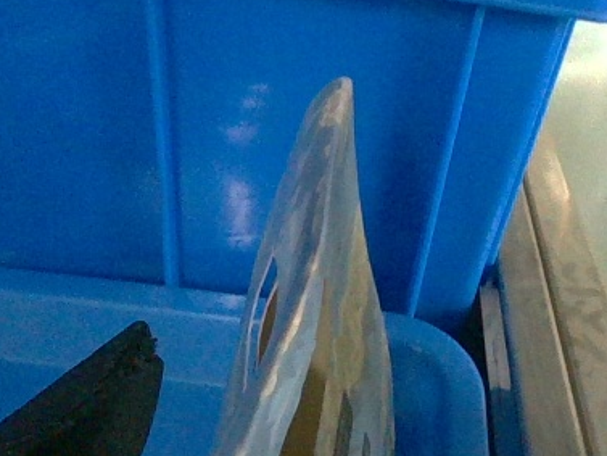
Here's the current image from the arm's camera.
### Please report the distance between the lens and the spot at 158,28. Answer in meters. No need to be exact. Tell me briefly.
The z-distance from the camera to the spot at 158,28 is 0.20 meters.

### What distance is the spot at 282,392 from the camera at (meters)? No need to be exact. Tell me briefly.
Looking through the camera, the spot at 282,392 is about 0.08 meters away.

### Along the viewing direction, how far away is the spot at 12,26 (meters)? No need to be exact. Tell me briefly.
From the viewpoint of this photo, the spot at 12,26 is 0.20 meters away.

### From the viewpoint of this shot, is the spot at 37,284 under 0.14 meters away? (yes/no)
no

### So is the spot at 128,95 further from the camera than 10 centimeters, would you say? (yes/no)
yes

